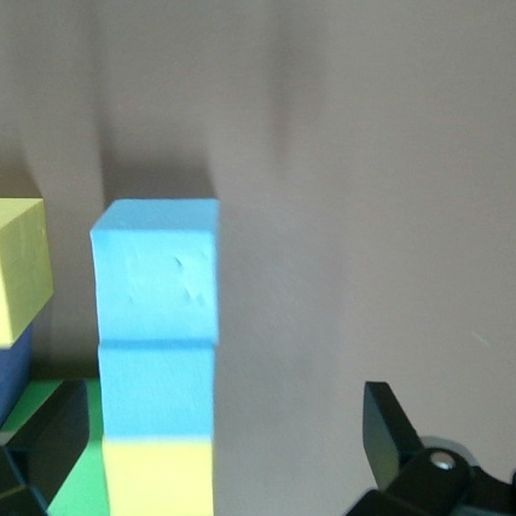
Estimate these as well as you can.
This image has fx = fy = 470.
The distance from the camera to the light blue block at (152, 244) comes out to 21 centimeters.
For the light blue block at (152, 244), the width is 5 centimeters.
